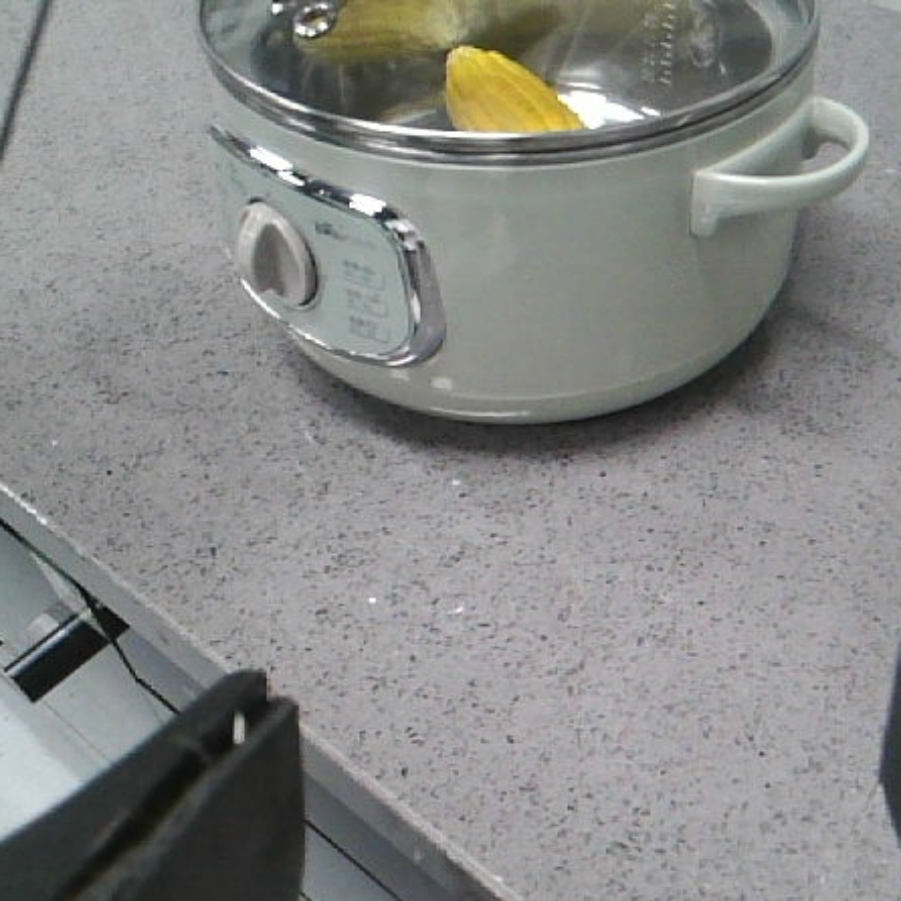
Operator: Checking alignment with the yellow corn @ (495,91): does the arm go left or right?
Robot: left
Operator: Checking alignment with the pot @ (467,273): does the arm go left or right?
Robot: left
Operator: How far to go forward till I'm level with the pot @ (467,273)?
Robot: around 24.3 centimetres
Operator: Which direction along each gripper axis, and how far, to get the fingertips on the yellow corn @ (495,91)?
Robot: left: 3.7 centimetres; up: 6.9 centimetres; forward: 36.3 centimetres
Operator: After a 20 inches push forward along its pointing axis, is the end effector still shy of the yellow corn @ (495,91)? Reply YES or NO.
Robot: NO
